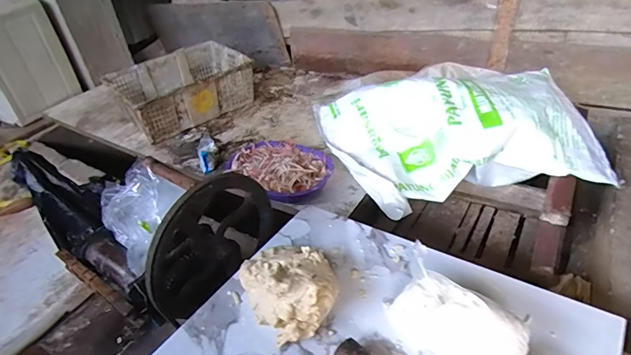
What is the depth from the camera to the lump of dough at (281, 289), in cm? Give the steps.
Edges: (271, 247), (310, 337)
True size across the line of sight ≈ 13.8 cm
Size in pixels = √((310 - 271)² + (337 - 247)²) = 98 px
Focal length ≈ 410 px
Distance = focal length × true size / size in pixels = 410 × 13.8 / 98 = 57.7 cm
